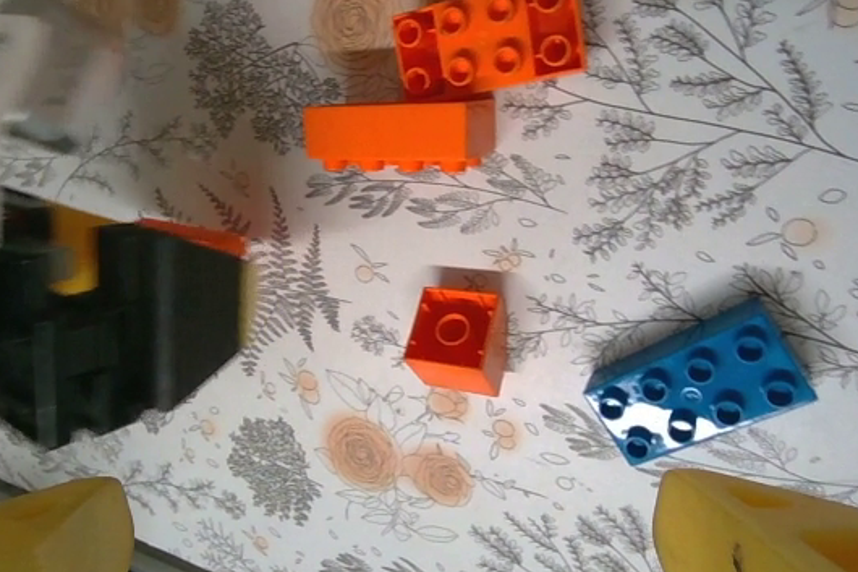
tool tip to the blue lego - 0.150 m
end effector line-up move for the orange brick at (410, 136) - right 0.008 m / up 0.019 m
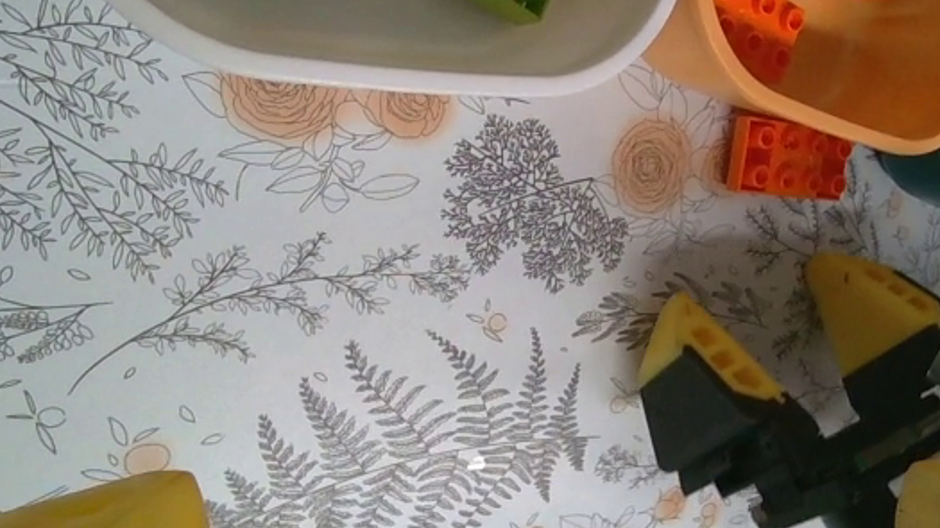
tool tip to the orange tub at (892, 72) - 0.288 m
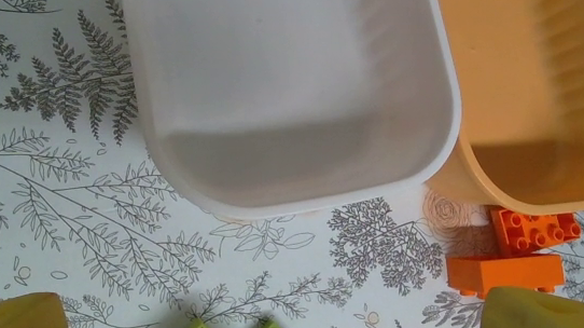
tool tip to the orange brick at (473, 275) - 0.212 m
